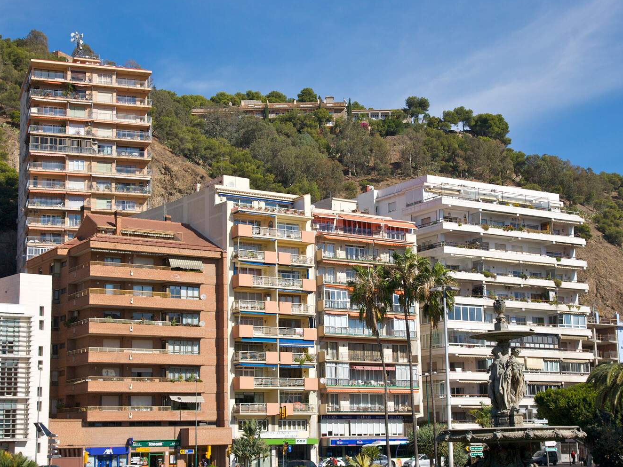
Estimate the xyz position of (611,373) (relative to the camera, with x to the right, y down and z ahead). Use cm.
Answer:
(2456, 1144, 7375)

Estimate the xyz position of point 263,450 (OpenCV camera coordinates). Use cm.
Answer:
(-346, 1569, 6515)

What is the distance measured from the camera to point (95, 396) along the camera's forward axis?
79.1m

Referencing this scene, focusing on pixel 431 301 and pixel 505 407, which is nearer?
pixel 505 407

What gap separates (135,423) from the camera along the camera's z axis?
79.8 m

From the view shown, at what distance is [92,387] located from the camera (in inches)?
3040

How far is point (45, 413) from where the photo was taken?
251 feet

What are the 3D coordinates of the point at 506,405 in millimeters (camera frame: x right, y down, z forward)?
(7919, 7010, 36653)

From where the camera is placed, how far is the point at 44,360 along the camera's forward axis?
254ft

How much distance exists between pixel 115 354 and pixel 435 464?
29.1m

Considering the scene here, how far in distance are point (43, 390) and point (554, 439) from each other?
2095 inches

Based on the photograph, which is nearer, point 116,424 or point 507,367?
point 507,367

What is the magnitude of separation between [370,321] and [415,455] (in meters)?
12.1

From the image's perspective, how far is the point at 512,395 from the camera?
37.0m

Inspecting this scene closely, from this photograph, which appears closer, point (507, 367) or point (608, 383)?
point (507, 367)

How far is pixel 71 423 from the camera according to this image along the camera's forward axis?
7582 cm

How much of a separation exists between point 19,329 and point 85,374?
7.26 meters

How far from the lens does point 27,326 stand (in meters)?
76.4

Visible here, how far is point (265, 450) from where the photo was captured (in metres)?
65.6

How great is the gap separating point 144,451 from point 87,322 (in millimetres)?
12300

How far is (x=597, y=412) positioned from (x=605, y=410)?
2506 mm
